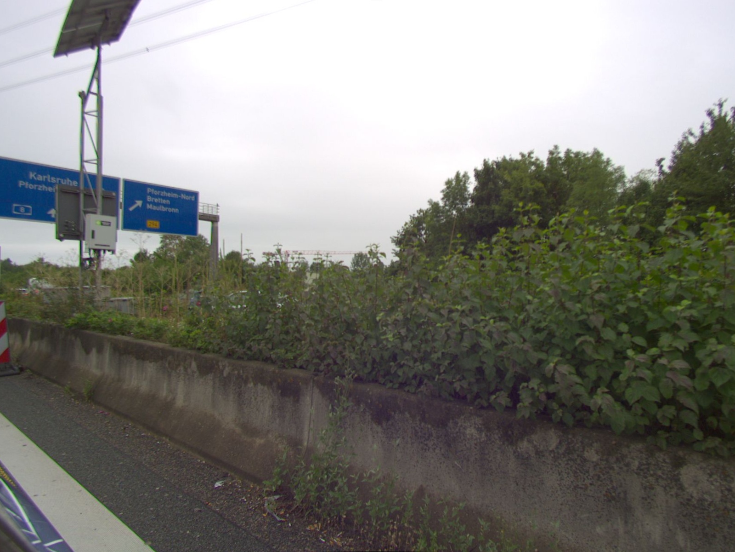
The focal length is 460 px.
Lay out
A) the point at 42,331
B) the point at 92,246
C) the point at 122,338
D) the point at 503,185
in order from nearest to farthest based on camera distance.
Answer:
1. the point at 122,338
2. the point at 42,331
3. the point at 92,246
4. the point at 503,185

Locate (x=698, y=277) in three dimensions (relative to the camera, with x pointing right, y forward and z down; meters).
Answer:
(1.55, 2.10, 0.01)

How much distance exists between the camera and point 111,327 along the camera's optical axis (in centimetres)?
607

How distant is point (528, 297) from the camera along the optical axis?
9.50 feet

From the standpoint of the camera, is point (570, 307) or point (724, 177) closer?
point (570, 307)

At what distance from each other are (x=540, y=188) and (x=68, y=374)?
97.7ft

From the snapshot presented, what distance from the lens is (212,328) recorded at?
15.5ft

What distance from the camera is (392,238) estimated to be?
148ft

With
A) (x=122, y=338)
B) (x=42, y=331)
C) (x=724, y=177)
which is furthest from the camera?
(x=724, y=177)

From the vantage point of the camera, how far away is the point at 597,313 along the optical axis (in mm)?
2138

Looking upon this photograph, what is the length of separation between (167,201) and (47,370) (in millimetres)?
37829

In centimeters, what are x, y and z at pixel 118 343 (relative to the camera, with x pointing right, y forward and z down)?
(-300, 561, 79)

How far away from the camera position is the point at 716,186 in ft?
70.9

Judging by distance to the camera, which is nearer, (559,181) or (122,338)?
(122,338)

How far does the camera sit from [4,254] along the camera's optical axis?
21.3 m

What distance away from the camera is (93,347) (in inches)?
246

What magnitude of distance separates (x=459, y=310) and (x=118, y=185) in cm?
4265

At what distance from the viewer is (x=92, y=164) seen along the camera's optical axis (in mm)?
9992

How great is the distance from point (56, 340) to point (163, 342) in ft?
10.6

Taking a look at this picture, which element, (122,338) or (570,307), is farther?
(122,338)

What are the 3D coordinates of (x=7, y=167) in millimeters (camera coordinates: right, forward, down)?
(-25709, 33506, -7573)

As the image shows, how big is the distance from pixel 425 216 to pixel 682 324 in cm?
4273

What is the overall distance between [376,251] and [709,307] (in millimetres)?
1963
